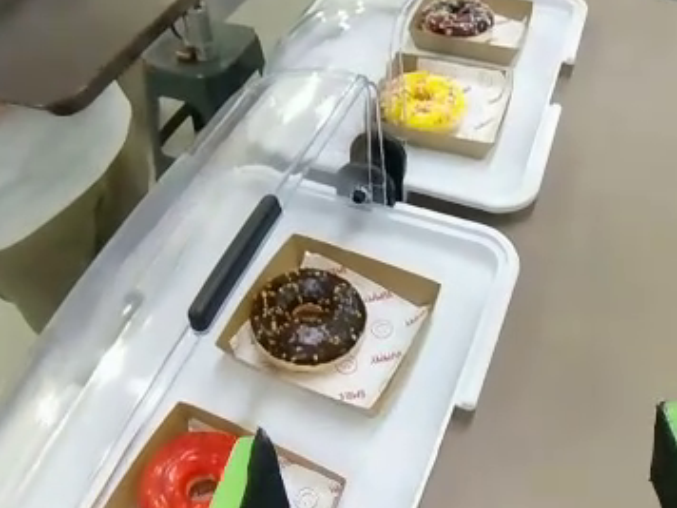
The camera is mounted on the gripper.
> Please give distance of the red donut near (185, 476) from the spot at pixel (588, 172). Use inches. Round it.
Straight line: 19 in.
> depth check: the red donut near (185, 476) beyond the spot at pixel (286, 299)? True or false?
false
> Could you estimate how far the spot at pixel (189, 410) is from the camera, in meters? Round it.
Looks like 0.50 m.
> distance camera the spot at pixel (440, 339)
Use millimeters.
The spot at pixel (440, 339) sits about 559 mm away.
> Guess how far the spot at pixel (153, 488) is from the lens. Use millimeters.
Depth: 459 mm.
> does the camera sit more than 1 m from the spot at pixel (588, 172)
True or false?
false
